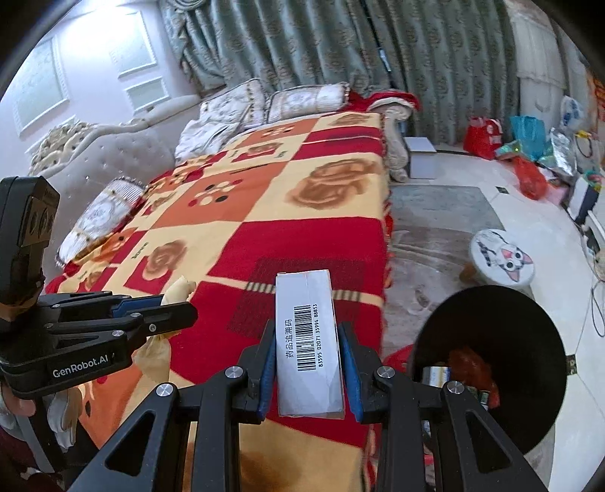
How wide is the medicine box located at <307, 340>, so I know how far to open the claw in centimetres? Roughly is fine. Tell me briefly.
The span of the medicine box located at <307, 340> from edge to edge is 3 cm.

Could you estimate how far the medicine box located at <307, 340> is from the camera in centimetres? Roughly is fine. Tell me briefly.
The distance from the camera to the medicine box located at <307, 340> is 10 cm.

